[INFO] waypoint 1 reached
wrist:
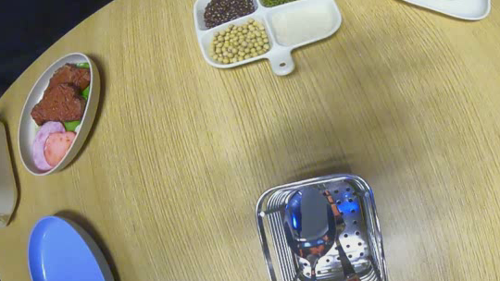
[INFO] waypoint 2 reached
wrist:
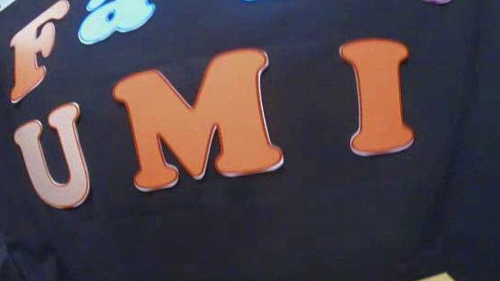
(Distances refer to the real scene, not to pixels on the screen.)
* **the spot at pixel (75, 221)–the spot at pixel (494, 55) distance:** 1212 mm
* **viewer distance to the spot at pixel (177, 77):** 664 mm
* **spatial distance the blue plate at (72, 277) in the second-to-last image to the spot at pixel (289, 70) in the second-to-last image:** 413 mm
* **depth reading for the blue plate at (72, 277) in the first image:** 342 mm
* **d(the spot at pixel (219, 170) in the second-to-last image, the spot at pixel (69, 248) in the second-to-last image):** 260 mm
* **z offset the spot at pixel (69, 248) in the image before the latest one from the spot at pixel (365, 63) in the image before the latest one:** 66 mm
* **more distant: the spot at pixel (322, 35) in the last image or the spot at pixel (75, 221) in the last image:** the spot at pixel (75, 221) in the last image
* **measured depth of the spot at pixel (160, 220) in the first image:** 316 mm
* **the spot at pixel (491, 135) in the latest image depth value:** 573 mm
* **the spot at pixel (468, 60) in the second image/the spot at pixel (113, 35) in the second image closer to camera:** the spot at pixel (468, 60) in the second image
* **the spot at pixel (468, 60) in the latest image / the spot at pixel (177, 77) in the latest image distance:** 672 mm
